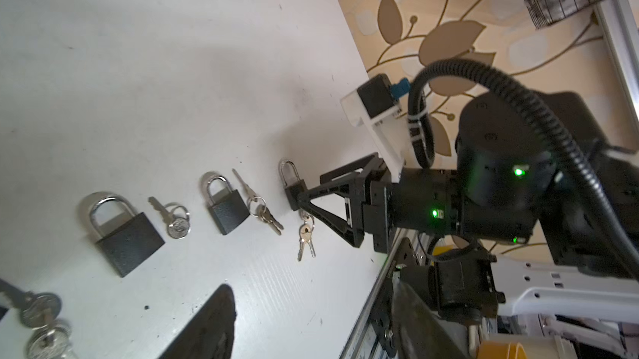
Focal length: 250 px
[request] Scanning the photo from its left edge to its right, does the centre come after or before the dark lock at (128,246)?
[reply] After
[request] In a vertically flipped version of this photo, is the dark lock on the left or right?
[reply] Left
